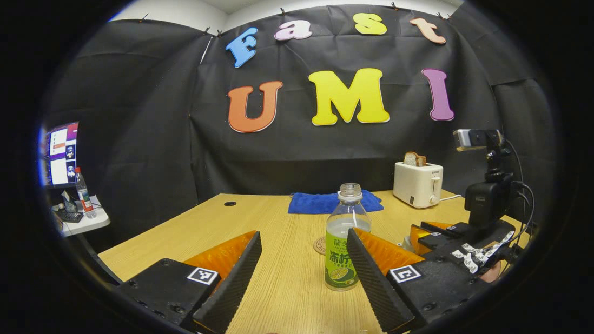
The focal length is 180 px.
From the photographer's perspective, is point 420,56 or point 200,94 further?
point 200,94

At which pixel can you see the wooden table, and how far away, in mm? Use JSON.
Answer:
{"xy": [286, 288], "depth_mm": 218}

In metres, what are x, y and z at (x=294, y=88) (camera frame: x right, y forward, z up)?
(-0.014, 0.731, 0.413)

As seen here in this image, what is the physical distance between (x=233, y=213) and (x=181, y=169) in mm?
452

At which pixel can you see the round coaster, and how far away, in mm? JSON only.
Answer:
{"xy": [319, 246], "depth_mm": 347}

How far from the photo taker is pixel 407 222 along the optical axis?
15.49 inches

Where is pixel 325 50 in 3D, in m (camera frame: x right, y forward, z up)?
(0.141, 0.675, 0.665)

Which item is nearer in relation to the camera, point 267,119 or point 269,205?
point 269,205

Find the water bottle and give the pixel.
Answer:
(341, 234)

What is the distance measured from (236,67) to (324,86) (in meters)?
0.537

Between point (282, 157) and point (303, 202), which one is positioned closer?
point (303, 202)

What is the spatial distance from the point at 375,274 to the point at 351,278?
0.162 meters

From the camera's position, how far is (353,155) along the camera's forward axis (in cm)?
68.2

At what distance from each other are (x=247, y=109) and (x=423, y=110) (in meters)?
0.831

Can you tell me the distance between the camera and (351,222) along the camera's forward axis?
7.13 inches

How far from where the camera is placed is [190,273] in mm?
62

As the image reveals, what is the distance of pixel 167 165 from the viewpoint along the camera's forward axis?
0.673 meters

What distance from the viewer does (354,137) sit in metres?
0.680

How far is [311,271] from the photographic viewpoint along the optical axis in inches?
10.46

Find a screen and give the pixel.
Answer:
[61, 153]

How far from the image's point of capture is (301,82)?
0.722 meters
